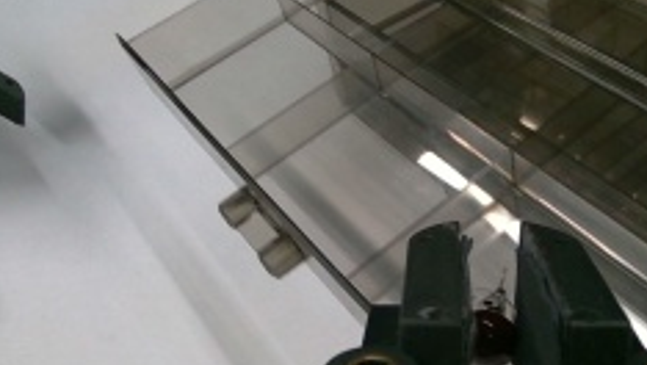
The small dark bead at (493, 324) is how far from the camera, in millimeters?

92 mm

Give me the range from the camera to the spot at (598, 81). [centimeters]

16.6 cm

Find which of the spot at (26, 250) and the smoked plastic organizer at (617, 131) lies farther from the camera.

the spot at (26, 250)

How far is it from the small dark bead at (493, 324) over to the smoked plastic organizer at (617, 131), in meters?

0.115 m

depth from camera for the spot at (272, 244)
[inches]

7.0 in

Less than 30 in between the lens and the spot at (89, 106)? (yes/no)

yes

